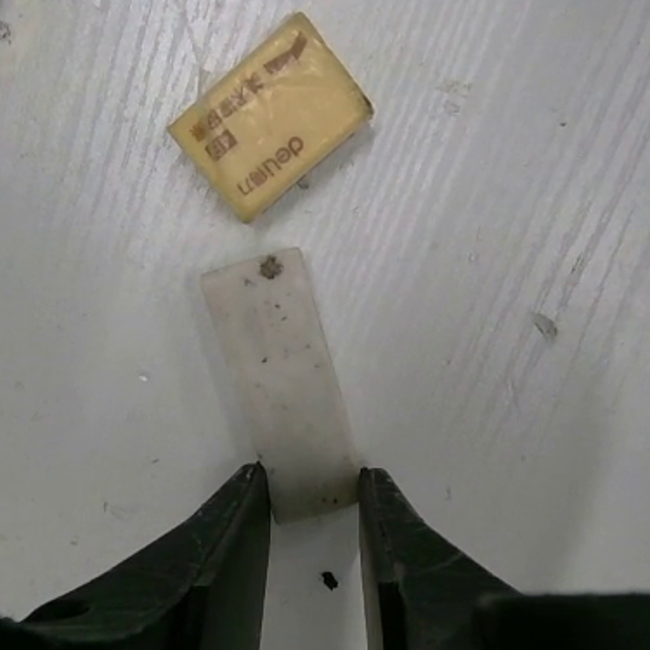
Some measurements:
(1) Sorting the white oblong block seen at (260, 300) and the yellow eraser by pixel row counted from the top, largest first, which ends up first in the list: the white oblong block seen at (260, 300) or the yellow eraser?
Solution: The white oblong block
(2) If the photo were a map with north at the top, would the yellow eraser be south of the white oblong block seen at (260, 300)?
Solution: No
